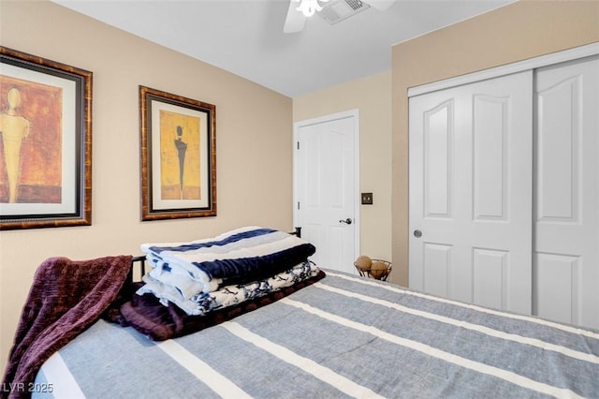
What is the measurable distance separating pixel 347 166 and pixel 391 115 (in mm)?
719

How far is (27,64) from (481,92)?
9.67 ft

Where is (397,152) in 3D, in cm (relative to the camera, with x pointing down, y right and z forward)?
(-40, 83, 237)

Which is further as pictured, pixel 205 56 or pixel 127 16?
pixel 205 56

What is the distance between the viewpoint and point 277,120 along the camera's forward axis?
334cm

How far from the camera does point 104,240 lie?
1987 mm

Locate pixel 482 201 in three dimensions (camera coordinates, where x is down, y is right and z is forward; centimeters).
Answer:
(2, 131, 199)

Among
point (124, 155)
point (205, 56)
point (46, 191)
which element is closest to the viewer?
point (46, 191)

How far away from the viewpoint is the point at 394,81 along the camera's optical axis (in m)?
2.39

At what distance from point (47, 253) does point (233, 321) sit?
4.85ft

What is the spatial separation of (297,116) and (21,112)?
2509 millimetres

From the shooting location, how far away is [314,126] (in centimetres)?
333

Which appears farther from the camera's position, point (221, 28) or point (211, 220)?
point (211, 220)

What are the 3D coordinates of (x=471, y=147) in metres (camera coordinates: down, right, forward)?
(-0.38, 1.25, 2.04)

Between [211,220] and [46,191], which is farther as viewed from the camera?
[211,220]

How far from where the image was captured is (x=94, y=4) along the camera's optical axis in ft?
5.94

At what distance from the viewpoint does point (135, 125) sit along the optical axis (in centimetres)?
214

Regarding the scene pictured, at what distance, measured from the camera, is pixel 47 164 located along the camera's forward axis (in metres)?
1.73

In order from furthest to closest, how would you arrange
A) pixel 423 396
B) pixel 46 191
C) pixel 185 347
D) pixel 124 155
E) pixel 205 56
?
1. pixel 205 56
2. pixel 124 155
3. pixel 46 191
4. pixel 185 347
5. pixel 423 396

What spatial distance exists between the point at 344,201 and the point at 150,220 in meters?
1.90

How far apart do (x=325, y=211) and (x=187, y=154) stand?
1.60m

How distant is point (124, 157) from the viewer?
2.09 metres

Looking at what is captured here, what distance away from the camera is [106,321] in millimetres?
1065
